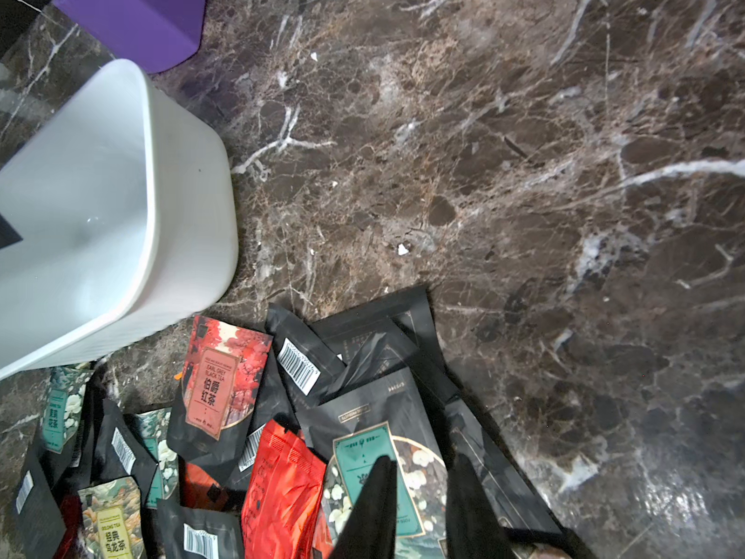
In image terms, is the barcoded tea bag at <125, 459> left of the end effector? yep
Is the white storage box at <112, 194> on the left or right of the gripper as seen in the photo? That's left.
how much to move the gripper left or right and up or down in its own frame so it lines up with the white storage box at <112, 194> Shift 27.6 cm to the left and 3.1 cm up.
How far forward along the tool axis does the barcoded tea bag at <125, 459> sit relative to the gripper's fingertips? Something like 9.6 cm.
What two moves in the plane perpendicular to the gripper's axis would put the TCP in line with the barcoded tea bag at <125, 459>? The alignment correction needed for the barcoded tea bag at <125, 459> in the gripper's frame is 22.6 cm to the left and 13.1 cm down.
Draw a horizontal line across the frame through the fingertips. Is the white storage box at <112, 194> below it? Nope.
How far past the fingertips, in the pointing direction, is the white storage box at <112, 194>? That'd be 22.2 cm.
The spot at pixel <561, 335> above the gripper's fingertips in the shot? Yep.
